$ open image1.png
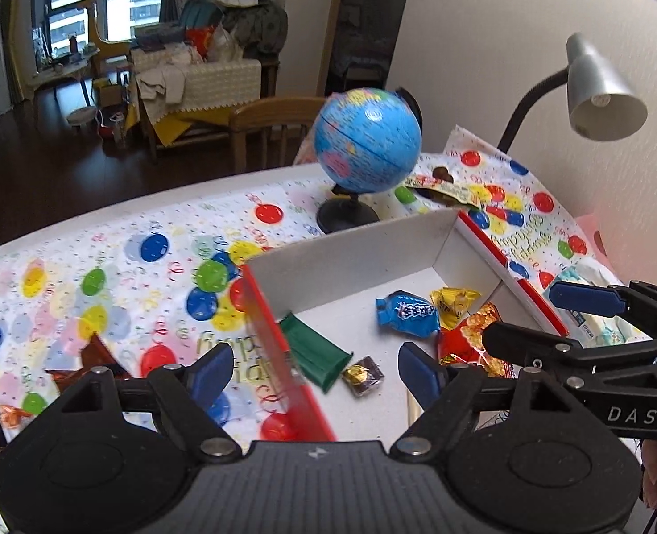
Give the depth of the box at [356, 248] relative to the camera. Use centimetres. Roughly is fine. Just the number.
35
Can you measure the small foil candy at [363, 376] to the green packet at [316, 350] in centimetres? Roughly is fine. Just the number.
6
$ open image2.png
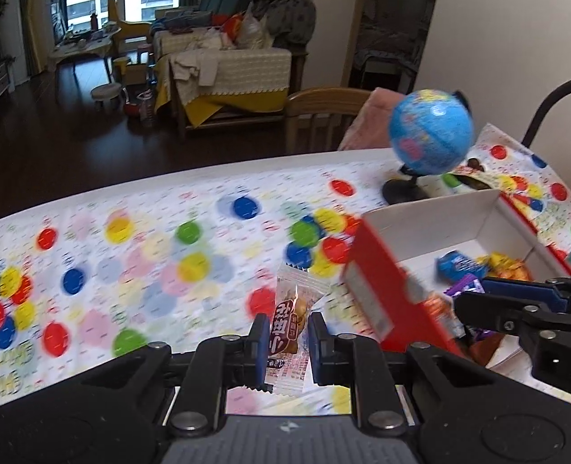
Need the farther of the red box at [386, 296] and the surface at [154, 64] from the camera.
surface at [154, 64]
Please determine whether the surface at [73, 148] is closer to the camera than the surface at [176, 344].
No
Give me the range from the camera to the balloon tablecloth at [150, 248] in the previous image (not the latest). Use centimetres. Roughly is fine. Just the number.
41
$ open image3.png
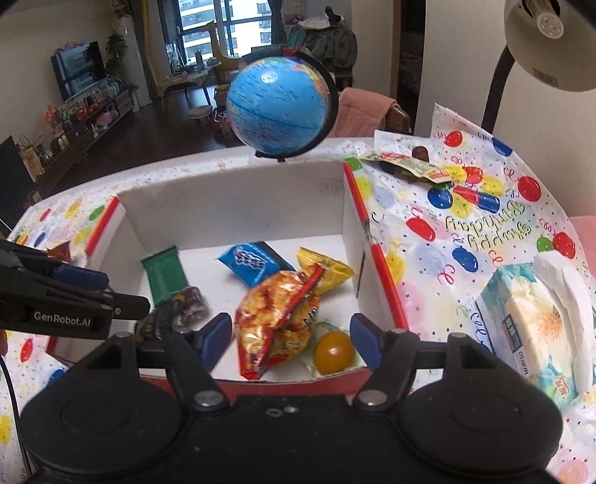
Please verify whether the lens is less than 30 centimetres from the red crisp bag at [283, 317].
Yes
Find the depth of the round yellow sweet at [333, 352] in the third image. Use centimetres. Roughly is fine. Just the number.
22
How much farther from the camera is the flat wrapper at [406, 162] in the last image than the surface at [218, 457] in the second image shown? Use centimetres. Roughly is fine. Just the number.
37
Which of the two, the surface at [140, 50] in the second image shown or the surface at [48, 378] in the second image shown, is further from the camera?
surface at [140, 50] in the second image shown
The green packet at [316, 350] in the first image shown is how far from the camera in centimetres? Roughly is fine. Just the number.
34
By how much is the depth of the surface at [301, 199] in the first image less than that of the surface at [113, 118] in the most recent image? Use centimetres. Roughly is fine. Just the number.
241
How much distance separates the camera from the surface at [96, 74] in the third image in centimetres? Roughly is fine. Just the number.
263
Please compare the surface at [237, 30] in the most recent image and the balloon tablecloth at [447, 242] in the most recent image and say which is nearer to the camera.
balloon tablecloth at [447, 242] in the most recent image
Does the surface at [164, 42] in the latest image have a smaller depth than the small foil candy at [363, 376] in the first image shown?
No
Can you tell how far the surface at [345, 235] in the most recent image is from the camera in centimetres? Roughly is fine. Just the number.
33
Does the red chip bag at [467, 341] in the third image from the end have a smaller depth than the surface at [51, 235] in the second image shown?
Yes
